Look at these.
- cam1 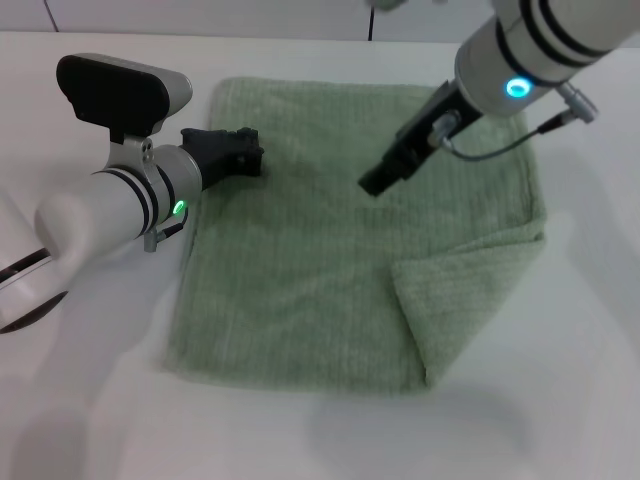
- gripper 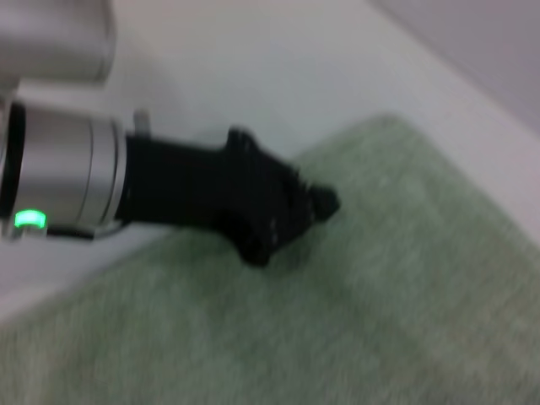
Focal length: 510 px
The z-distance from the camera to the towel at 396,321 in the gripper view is 12.7 inches.
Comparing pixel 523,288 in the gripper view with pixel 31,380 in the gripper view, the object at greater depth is pixel 523,288 in the gripper view.
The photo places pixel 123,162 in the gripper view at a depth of 9.6 inches.
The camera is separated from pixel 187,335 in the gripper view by 12.3 inches.
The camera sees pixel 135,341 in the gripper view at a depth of 12.2 inches.
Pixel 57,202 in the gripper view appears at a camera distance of 9.3 inches.
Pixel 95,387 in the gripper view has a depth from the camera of 11.6 inches.
